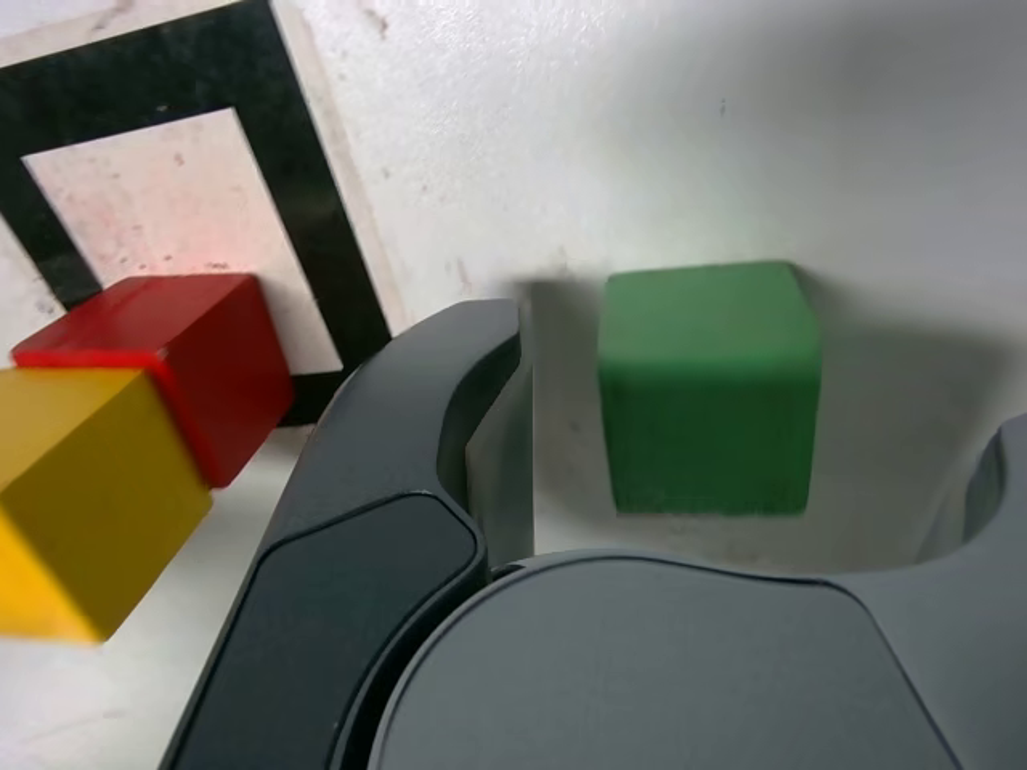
If the image were rotated 90 degrees counterclockwise, would the yellow cube @ (105, 496) be above or below the green cube @ (708, 348)?
1: above 2: below
Answer:
2
Switching this landscape shot to portrait by rotating it 90 degrees to the left, is the yellow cube @ (105, 496) above or below the green cube @ (708, 348)?
1: below 2: above
Answer:
1
